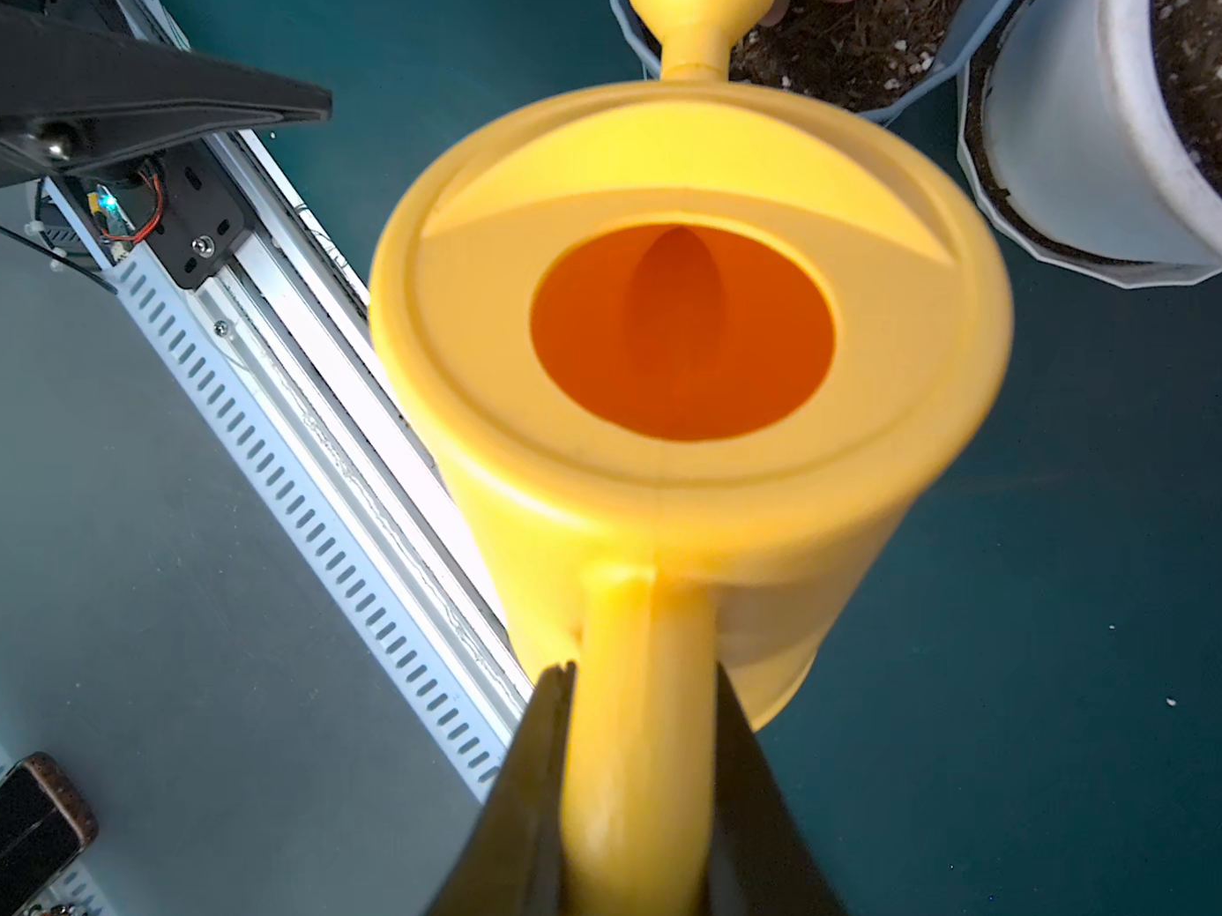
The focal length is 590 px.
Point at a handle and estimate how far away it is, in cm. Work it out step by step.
Position in the image: (640, 731)
Opposite edges: (567, 748), (713, 753)
Apparent size = sqrt((713 - 567)**2 + (753 - 748)**2) = 146 px
Actual size ~ 1.4 cm
Depth = focal length * actual size / apparent size = 590 * 1.4 / 146 = 5.7 cm
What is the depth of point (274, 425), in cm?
39.4
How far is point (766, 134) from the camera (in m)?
0.096
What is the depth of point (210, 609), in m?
0.423
